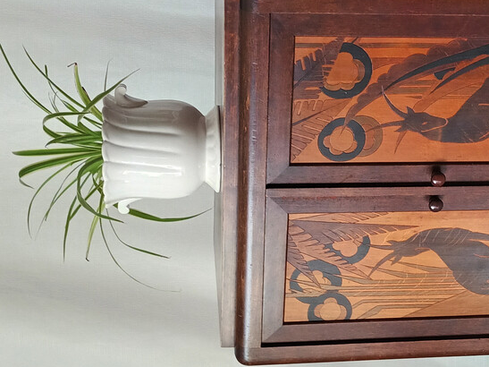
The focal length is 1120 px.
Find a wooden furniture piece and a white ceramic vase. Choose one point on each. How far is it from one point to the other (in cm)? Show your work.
Wooden furniture piece: pixel (419, 140), depth ≈ 209.1 cm
White ceramic vase: pixel (156, 149), depth ≈ 214.0 cm
Gap in the image plane ≈ 49.8 cm
Depth gap = 214.0 − 209.1 = 4.9 cm
Straight-line distance = √(gap in the image plane² + depth gap²) = √(49.8² + 4.9²) = 50.0 cm
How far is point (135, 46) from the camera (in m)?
2.847
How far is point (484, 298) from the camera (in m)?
2.267
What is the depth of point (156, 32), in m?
2.864
